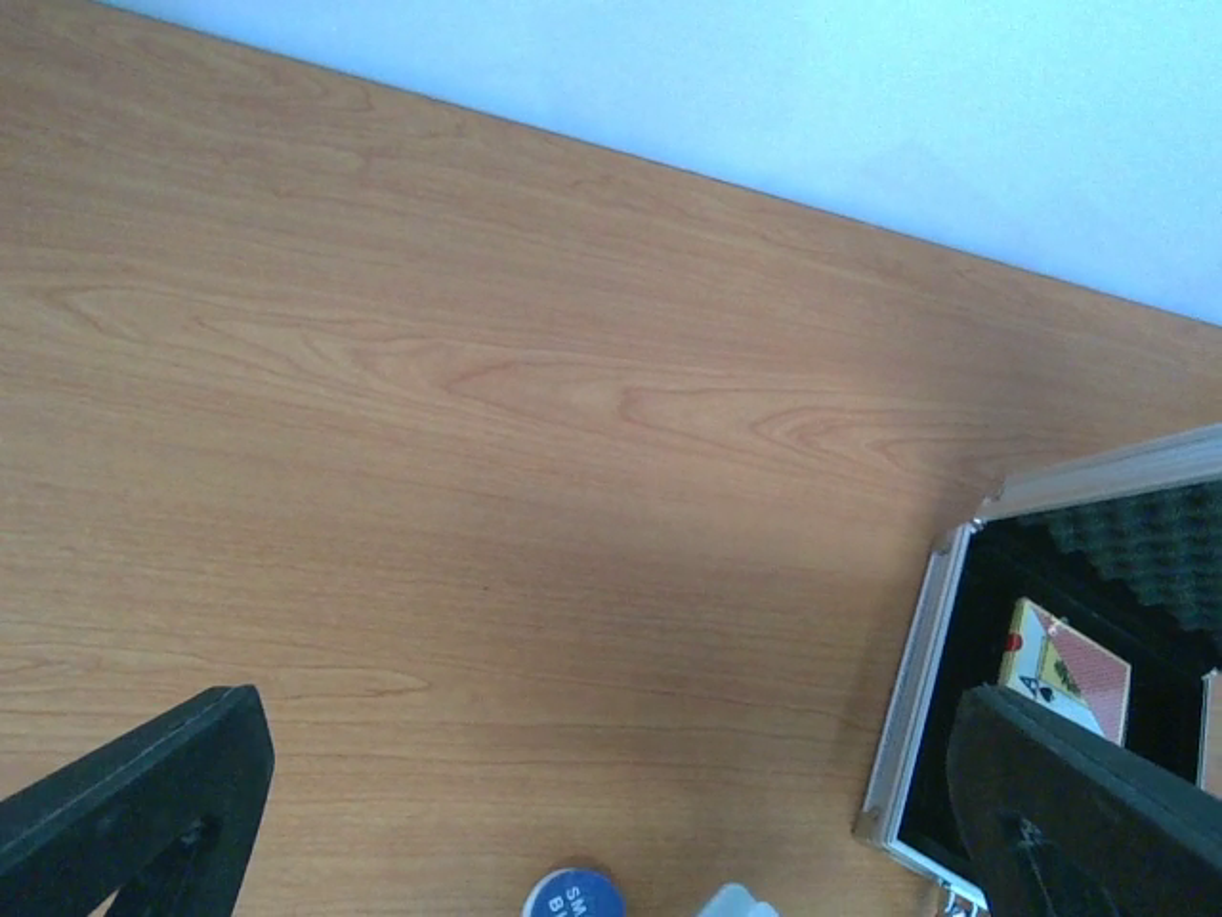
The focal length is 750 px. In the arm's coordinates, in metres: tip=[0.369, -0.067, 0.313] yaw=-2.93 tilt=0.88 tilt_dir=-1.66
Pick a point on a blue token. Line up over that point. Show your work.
Blue token: at (583, 883)
Spot straight below the gripper: (401, 757)
Gap right in the image ~ 0.089 m
Gap up in the image ~ -0.056 m
Image right, in the arm's axes = (cos(yaw), sin(yaw)) = (cos(-2.93), sin(-2.93)) = (-0.978, -0.210)
Image up, in the arm's axes = (-sin(yaw), cos(yaw)) = (0.210, -0.978)
Move = gap right * image right + gap up * image up = 0.089 * (-0.978, -0.210) + (-0.056) * (0.210, -0.978) = (-0.099, 0.036) m
Target = tip + move = (0.369, -0.067) + (-0.099, 0.036) = (0.270, -0.031) m
Distance to move = sqrt((-0.099)**2 + 0.036**2) = 0.105 m
Lined up before moving (within 0.02 m)? 0.105 >= 0.02, so no
